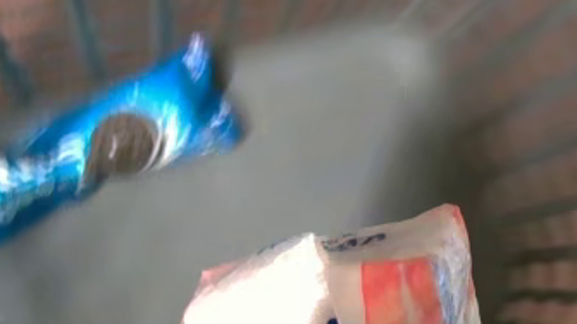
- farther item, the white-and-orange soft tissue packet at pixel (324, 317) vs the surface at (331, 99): The surface at (331, 99).
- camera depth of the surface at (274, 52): 14.9 in.
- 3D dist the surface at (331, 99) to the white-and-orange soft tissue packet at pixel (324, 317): 12.0 in.
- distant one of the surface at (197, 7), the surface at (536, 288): The surface at (536, 288).
